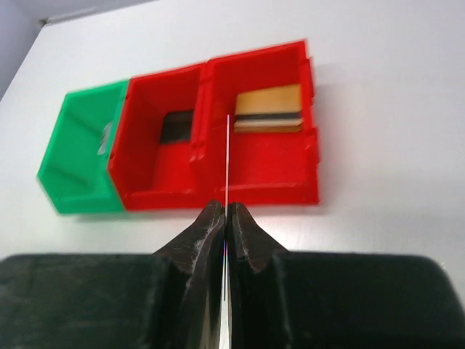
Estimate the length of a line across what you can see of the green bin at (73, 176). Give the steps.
Physical span ≈ 18.2 cm
Edges: (80, 213), (84, 90)
Apparent span = √((84 − 80)² + (213 − 90)²) = 123 px
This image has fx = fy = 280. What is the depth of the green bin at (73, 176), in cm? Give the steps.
Depth = focal length × physical span ÷ apparent span = 280 × 18.2 ÷ 123 = 41.4 cm
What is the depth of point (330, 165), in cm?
32.8
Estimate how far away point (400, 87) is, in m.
0.341
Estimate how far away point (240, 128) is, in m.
0.367
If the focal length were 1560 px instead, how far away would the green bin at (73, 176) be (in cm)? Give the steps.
Depth = focal length × physical span ÷ apparent span = 1560 × 18.2 ÷ 123 = 230.8 cm
